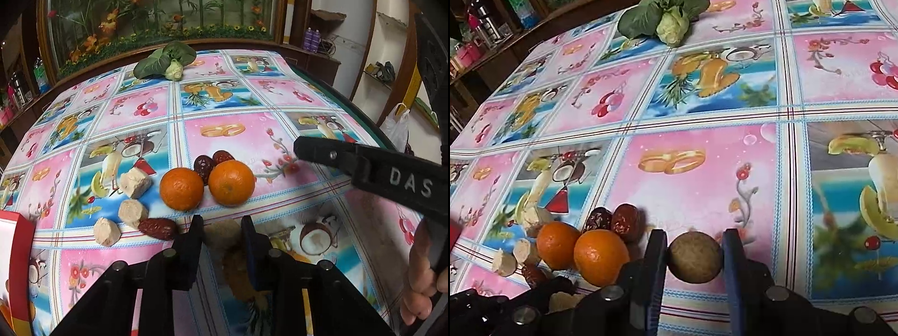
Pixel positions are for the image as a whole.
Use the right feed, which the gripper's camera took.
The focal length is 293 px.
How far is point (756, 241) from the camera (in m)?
0.156
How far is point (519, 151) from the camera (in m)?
0.311
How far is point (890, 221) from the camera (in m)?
0.133
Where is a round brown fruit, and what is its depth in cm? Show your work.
Pixel: (695, 259)
Endpoints: (695, 230), (695, 284)
Apparent span = 284 - 230 = 54 px
True span: about 2.1 cm
Distance = focal length * true span / apparent span = 293 * 2.1 / 54 = 11.4 cm
